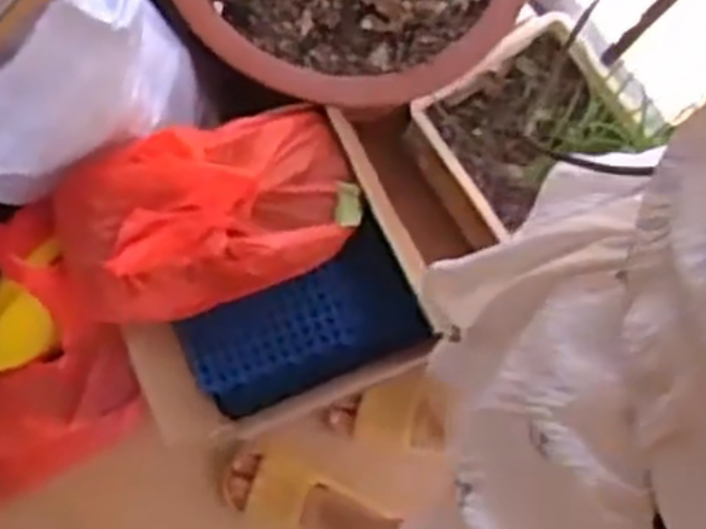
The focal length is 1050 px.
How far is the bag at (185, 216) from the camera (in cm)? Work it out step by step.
Opposite edges: (62, 260), (344, 156)
True size ~ 31.3 cm
Size in the image = sqrt((344 - 62)**2 + (260 - 156)**2) = 301 px
Distance = focal length * true size / size in the image = 1050 * 31.3 / 301 = 109.2 cm
